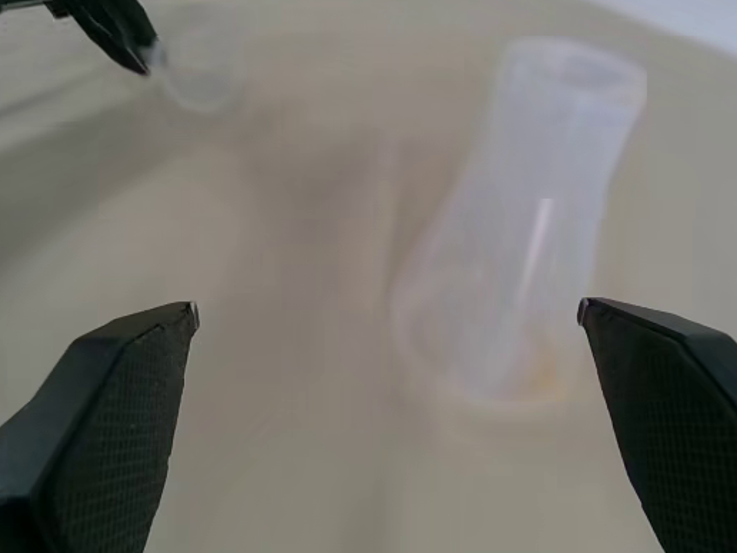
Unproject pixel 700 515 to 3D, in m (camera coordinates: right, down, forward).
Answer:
(0.040, 0.029, 0.067)

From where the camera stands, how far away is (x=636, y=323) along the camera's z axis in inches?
3.28

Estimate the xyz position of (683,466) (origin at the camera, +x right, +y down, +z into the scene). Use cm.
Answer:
(4.0, 2.4, 7.1)

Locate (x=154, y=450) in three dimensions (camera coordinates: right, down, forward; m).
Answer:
(-0.031, 0.025, 0.081)

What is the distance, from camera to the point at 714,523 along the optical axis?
65 mm

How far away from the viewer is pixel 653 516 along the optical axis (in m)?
0.077

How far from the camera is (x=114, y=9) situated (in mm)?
326

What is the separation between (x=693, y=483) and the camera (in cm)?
6.9

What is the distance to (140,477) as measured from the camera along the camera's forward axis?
0.075m

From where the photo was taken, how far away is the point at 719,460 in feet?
0.212

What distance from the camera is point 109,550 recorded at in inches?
2.57

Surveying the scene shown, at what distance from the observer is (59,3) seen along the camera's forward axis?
0.321 m
